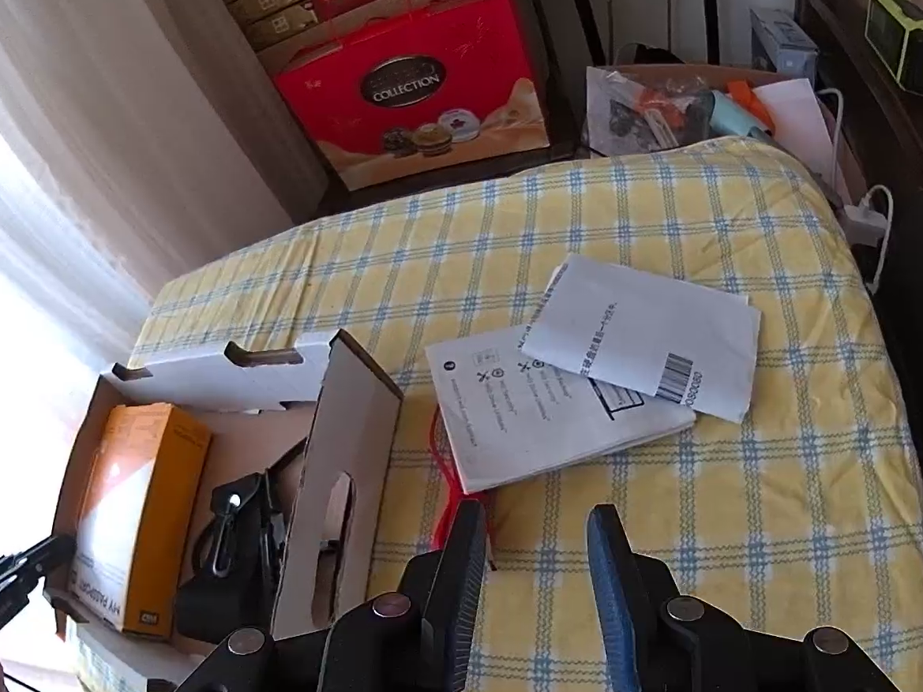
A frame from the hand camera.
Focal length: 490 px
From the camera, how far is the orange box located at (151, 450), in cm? Somewhere near 22.7 cm.
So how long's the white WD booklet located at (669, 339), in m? Somewhere around 0.107 m.
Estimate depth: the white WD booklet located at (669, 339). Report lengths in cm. Its depth is about 21.9 cm.
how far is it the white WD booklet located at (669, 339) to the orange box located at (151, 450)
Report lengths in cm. Roughly 30.1 cm.
